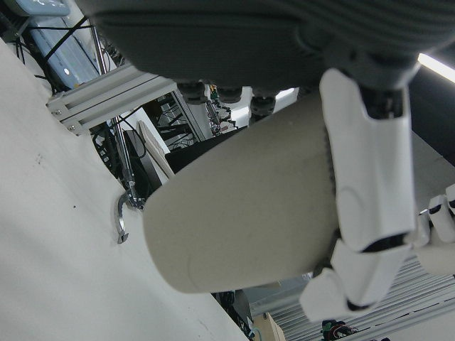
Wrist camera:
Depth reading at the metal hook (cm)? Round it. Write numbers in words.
Fifty-five centimetres
